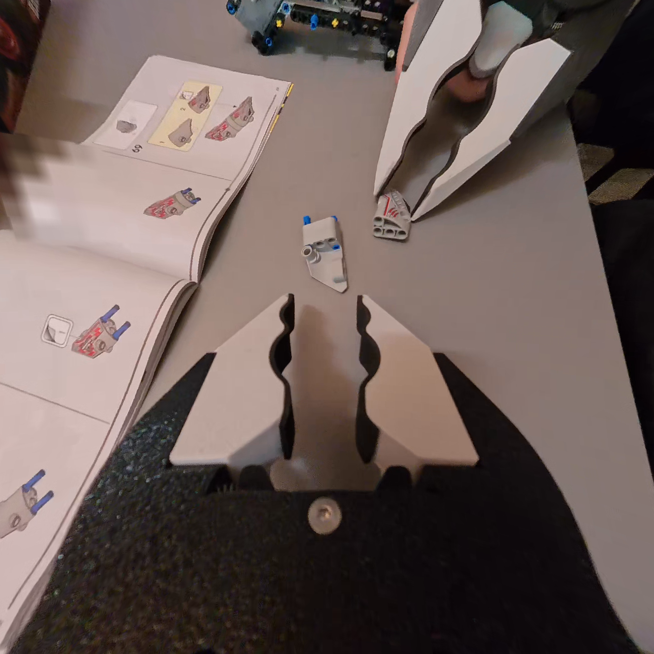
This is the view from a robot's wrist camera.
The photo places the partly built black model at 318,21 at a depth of 21.8 centimeters.
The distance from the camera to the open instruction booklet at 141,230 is 17.4 centimeters.
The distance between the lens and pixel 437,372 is 8.7 centimeters.
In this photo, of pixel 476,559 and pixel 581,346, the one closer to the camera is pixel 476,559.
